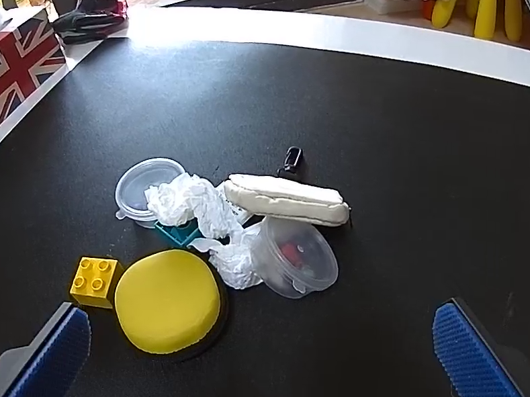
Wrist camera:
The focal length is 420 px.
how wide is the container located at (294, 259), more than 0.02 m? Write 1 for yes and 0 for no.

1

